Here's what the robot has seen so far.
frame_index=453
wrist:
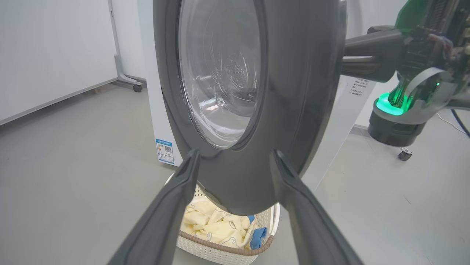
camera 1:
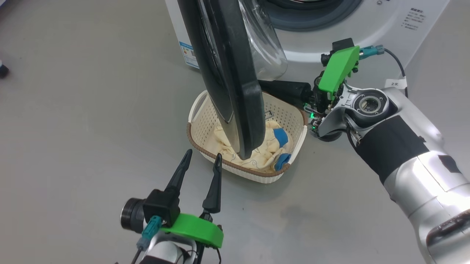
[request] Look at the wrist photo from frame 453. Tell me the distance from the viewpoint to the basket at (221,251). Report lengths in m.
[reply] 0.37 m.
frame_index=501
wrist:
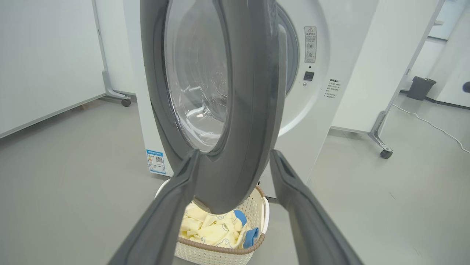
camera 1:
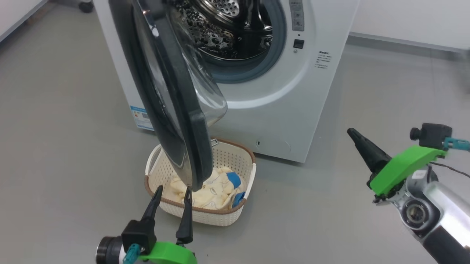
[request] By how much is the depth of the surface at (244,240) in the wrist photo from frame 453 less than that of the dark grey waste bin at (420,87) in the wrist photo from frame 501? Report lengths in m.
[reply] 2.05 m.
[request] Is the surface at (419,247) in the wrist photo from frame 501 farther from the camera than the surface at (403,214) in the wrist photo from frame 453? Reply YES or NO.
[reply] NO.
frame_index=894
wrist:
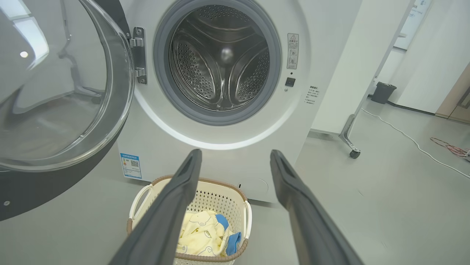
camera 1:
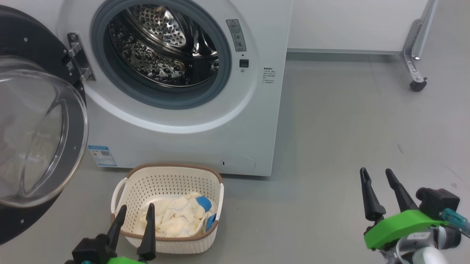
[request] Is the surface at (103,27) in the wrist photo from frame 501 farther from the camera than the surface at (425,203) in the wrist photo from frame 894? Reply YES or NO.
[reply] YES.
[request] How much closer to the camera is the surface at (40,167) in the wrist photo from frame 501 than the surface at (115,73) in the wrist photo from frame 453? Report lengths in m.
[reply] 0.53 m.
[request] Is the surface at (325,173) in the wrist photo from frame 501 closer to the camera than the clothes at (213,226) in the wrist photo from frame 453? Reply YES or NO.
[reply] NO.
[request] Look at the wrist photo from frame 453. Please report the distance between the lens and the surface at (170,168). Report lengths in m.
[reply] 0.70 m.
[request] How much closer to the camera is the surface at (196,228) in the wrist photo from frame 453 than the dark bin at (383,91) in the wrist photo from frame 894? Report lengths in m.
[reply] 2.39 m.
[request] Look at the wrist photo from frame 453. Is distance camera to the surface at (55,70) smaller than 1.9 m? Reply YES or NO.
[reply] YES.
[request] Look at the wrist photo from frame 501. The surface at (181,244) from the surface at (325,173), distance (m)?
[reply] 0.71 m.
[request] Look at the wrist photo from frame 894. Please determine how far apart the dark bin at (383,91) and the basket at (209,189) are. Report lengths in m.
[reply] 3.46 m.
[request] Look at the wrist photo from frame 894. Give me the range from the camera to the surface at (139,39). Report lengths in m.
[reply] 0.43 m.
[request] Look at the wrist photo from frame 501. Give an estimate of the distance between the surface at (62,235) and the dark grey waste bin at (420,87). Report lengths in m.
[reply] 3.84 m.
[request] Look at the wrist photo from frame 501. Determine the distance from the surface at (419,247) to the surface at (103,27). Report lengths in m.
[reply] 1.83 m.
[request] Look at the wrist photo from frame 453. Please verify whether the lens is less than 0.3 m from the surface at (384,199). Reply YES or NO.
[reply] NO.
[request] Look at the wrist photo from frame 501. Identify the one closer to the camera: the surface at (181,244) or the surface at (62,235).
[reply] The surface at (181,244).
